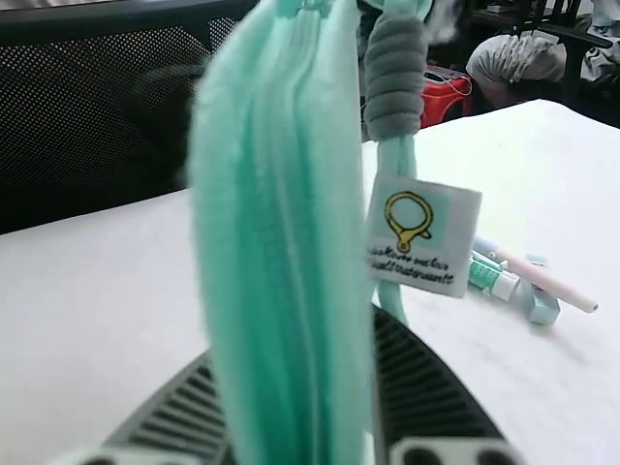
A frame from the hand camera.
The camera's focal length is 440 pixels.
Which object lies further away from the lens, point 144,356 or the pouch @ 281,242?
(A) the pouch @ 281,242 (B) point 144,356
(B)

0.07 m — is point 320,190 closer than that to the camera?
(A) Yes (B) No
(B)

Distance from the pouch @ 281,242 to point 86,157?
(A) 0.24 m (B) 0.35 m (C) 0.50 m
(C)

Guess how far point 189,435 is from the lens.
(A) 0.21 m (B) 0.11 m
(B)

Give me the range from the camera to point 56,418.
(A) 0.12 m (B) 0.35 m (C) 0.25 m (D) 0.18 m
(C)

